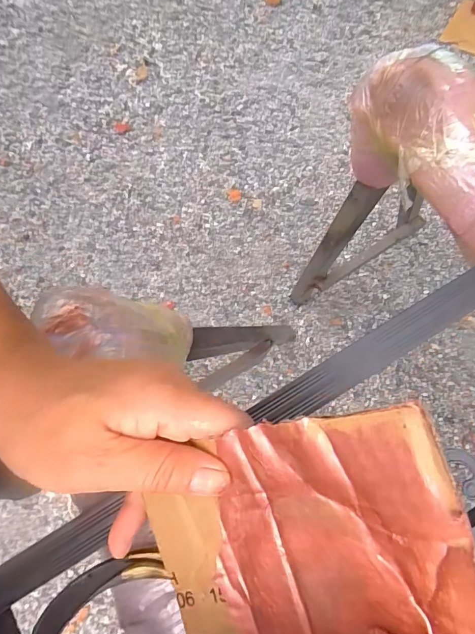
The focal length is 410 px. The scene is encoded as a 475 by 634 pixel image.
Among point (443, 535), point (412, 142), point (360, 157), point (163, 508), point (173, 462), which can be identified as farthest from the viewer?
point (360, 157)

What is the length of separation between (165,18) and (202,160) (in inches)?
16.59

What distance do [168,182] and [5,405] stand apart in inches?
36.51

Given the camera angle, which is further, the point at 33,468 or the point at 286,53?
the point at 286,53

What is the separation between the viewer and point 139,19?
1101 millimetres

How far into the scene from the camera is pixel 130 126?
1.08 metres

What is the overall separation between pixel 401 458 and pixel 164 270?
0.91m

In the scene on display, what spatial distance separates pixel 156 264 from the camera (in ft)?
3.31

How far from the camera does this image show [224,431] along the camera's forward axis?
190 mm

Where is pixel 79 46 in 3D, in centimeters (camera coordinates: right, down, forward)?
(-38.9, -69.5, 110.8)

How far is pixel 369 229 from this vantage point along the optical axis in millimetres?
955

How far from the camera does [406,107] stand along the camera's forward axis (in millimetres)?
338

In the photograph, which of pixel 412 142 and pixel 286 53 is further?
pixel 286 53

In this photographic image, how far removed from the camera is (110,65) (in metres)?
1.09

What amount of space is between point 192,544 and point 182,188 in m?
0.94

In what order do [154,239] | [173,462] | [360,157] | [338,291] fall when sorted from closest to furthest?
[173,462]
[360,157]
[338,291]
[154,239]

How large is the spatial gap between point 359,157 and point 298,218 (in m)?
0.57

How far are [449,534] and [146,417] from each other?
129 millimetres

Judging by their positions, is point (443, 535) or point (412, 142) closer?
point (443, 535)

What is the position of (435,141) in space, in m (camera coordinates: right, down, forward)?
(0.173, -0.153, 0.327)

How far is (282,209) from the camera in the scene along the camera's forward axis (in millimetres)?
993

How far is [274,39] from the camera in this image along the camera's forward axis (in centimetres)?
108.1

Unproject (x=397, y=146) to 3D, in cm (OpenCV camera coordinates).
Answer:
(15.1, -16.0, 35.7)
